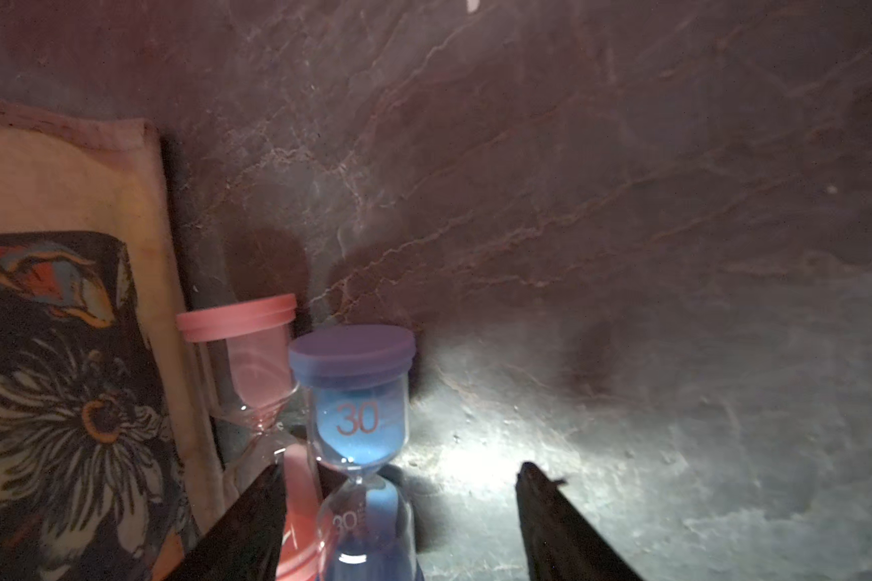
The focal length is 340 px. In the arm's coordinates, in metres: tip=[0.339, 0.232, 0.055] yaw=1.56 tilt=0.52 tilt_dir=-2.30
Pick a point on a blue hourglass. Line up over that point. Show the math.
Blue hourglass: at (360, 417)
Going straight down, the gripper lands at: (441, 420)
Gap right in the image ≈ -0.016 m
Gap up in the image ≈ 0.014 m
Image right, in the arm's axes = (cos(yaw), sin(yaw)) = (cos(1.56), sin(1.56)) = (0.011, 1.000)
Image up, in the arm's axes = (-sin(yaw), cos(yaw)) = (-1.000, 0.011)
Move = gap right × image right + gap up × image up = -0.016 × (0.011, 1.000) + 0.014 × (-1.000, 0.011) = (-0.014, -0.016) m
Target = tip + move = (0.339, 0.232) + (-0.014, -0.016) = (0.325, 0.216) m
Length of the move = √((-0.014)² + (-0.016)²) = 0.021 m
Lined up before the move (within 0.02 m)? 0.021 ≥ 0.02, so no
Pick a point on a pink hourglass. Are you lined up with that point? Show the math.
Pink hourglass: at (259, 360)
Going straight down, the gripper lands at: (441, 420)
Gap right in the image ≈ -0.064 m
Gap up in the image ≈ 0.022 m
Image right, in the arm's axes = (cos(yaw), sin(yaw)) = (cos(1.56), sin(1.56)) = (0.011, 1.000)
Image up, in the arm's axes = (-sin(yaw), cos(yaw)) = (-1.000, 0.011)
Move = gap right × image right + gap up × image up = -0.064 × (0.011, 1.000) + 0.022 × (-1.000, 0.011) = (-0.023, -0.064) m
Target = tip + move = (0.339, 0.232) + (-0.023, -0.064) = (0.316, 0.168) m
Length of the move = √((-0.023)² + (-0.064)²) = 0.068 m
Lined up (within 0.02 m)? 0.068 ≥ 0.02, so no
